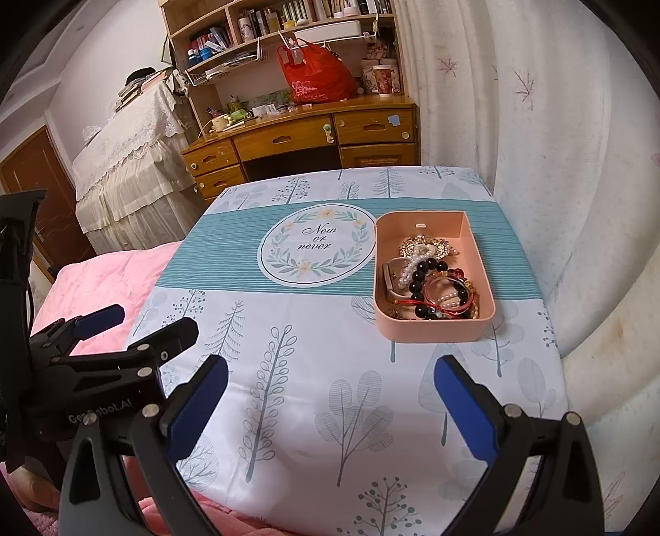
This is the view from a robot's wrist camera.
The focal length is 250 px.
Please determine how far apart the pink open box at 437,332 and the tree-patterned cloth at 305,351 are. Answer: Around 5.7 inches.
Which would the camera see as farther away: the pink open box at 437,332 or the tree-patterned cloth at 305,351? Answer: The tree-patterned cloth.
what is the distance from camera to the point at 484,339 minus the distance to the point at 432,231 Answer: Around -4.2 inches.
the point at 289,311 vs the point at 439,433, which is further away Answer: The point at 289,311.
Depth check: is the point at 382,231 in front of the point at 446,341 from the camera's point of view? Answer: No.
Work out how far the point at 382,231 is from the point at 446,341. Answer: Around 6.7 inches.
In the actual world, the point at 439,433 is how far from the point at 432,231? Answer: Around 10.6 inches.
